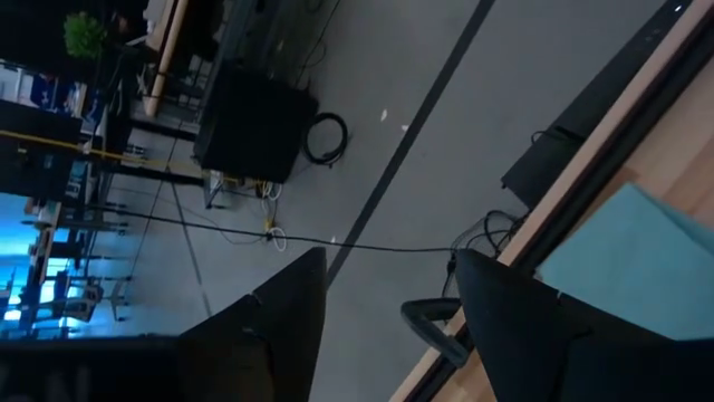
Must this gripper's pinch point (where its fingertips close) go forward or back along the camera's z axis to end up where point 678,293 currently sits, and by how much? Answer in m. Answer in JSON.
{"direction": "forward", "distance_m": 0.177}

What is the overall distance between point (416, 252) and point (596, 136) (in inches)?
50.39

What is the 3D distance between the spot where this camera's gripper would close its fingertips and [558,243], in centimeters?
32.2

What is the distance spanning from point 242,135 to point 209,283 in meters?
1.706

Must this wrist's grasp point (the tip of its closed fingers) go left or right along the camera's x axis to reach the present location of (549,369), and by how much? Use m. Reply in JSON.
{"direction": "right", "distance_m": 0.024}

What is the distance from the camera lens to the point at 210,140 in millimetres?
2069

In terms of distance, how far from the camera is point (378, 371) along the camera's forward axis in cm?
165.9

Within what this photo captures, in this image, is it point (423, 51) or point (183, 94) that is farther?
point (183, 94)

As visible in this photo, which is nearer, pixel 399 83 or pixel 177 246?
pixel 399 83

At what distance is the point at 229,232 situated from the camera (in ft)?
10.089

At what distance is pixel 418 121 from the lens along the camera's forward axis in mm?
1705

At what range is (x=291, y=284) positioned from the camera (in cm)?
7.9

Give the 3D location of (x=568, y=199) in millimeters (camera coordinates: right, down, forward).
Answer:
(208, -5, 357)

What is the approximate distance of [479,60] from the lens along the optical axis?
150.7 centimetres

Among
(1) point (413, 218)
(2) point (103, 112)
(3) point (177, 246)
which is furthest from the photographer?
(3) point (177, 246)

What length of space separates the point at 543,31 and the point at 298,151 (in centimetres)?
157.7

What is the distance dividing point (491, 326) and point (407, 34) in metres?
1.985

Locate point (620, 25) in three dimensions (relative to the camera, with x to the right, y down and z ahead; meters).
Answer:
(0.830, -0.569, 1.132)

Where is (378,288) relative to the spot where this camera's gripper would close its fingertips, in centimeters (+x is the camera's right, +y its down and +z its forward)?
(8.3, 38.6, 163.2)

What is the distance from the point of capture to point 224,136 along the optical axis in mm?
2105

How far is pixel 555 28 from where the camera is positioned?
1.288 metres

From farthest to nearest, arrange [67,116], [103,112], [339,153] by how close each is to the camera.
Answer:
[67,116] > [103,112] > [339,153]

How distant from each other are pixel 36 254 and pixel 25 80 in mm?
2207

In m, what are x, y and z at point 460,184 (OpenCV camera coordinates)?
(0.416, -0.081, 1.489)

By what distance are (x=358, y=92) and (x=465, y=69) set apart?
0.694 m

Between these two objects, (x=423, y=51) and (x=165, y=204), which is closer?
(x=423, y=51)

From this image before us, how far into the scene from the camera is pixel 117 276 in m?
4.845
